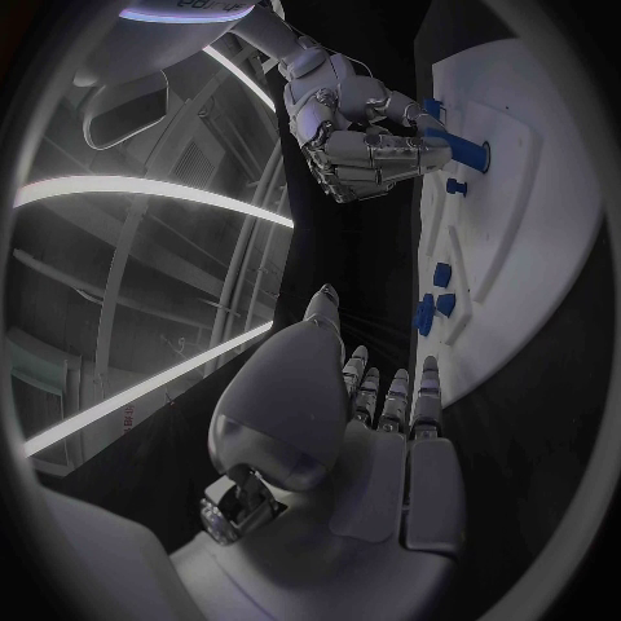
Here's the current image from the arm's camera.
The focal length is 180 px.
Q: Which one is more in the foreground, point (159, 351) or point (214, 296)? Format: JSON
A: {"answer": "point (159, 351)"}
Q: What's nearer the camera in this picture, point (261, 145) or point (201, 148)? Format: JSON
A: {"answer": "point (201, 148)"}
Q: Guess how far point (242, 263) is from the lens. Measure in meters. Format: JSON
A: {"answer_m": 2.41}
